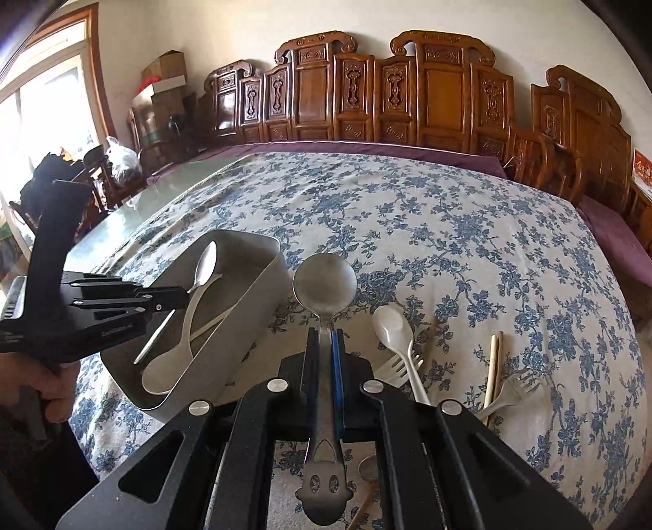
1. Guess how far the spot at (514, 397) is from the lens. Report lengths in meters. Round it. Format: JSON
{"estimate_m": 0.14}
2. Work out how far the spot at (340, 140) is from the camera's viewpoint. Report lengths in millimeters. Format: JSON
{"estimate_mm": 1214}
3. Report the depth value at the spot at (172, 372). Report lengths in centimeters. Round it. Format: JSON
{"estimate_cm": 19}
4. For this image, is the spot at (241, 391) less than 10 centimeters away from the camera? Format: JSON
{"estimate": false}
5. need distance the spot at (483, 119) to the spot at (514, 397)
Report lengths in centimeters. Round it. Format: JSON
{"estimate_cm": 122}
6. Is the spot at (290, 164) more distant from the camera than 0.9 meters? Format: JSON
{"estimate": false}
